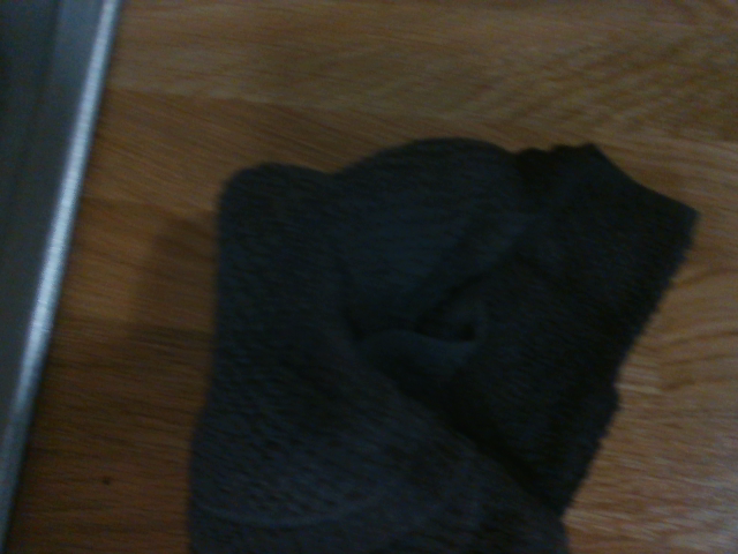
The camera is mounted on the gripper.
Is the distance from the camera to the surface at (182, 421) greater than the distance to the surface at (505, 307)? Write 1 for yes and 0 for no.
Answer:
1
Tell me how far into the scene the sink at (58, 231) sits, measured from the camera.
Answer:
29.7 centimetres
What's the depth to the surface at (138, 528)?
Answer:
27.0 centimetres
